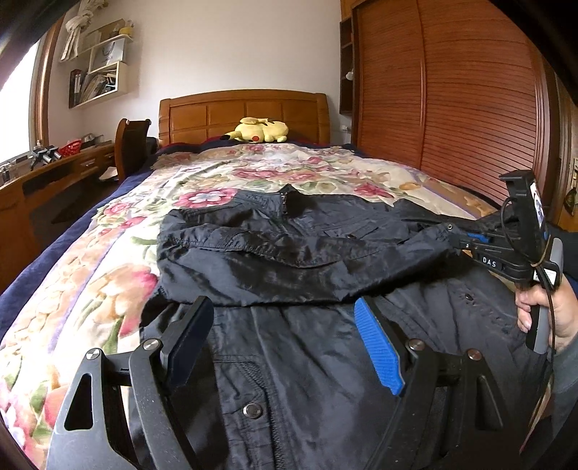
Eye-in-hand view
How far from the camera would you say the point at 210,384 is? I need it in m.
0.159m
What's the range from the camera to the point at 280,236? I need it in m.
0.370m
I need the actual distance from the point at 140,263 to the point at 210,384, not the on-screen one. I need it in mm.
273mm
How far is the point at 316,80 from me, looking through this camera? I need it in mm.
1515mm
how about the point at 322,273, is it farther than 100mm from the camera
yep
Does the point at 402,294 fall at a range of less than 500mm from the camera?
yep
